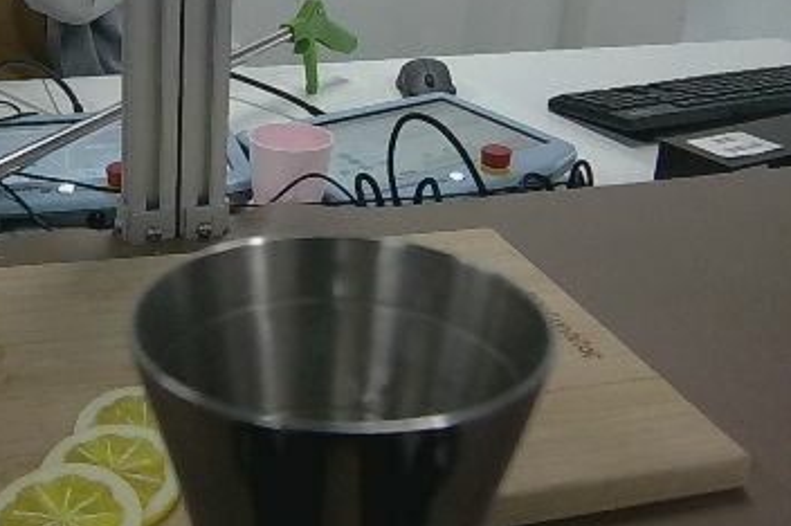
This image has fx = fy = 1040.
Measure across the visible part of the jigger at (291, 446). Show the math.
True span ≈ 4.8 cm
Endpoints: (169, 446), (515, 446)
Apparent span = 515 - 169 = 346 px
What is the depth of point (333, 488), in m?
0.138
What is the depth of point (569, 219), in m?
0.723
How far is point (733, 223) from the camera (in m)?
0.731
